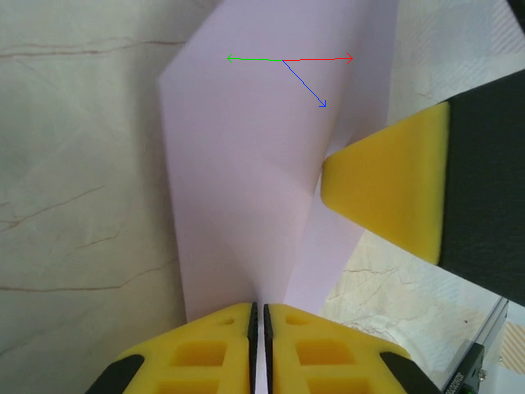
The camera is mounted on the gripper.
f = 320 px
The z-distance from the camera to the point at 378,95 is 0.143 meters.
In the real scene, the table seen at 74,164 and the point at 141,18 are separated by 0.035 meters, point to point.
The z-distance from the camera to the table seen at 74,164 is 0.065 meters.
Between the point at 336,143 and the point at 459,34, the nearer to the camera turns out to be the point at 336,143.
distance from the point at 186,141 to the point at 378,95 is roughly 0.100 meters
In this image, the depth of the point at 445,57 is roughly 0.195 meters.
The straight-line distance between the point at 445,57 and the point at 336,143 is 0.126 meters.
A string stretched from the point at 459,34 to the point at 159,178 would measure 0.221 meters.
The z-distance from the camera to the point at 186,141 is 0.080 meters.
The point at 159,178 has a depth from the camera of 0.078 meters.
